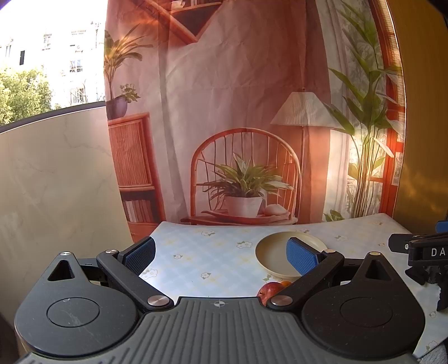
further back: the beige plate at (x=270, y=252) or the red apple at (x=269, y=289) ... beige plate
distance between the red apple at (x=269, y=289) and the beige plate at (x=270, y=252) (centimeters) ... 20.1
